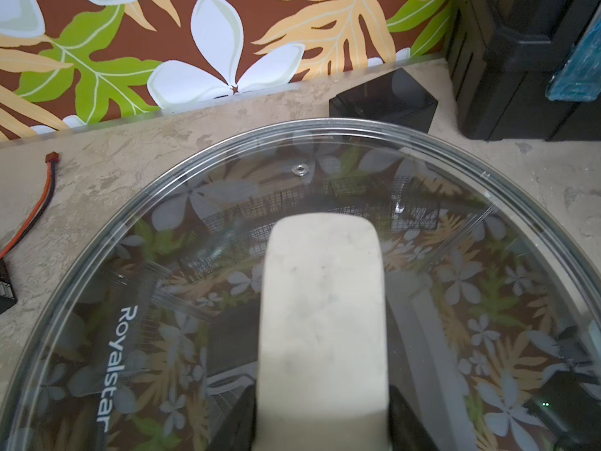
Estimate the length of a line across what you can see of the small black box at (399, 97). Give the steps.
Physical size ≈ 9.9 cm
Edge pixels: (348, 89), (436, 104)
Apparent size = √((436 - 348)² + (104 - 89)²) = 89 px
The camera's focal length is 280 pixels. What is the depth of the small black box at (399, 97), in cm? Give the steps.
Distance = focal length · physical size / apparent size = 280 · 9.9 / 89 = 31.1 cm
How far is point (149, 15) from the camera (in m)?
0.332
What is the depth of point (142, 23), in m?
0.335
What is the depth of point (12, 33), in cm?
31.6
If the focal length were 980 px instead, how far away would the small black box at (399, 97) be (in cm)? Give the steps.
Distance = focal length · physical size / apparent size = 980 · 9.9 / 89 = 109.0 cm
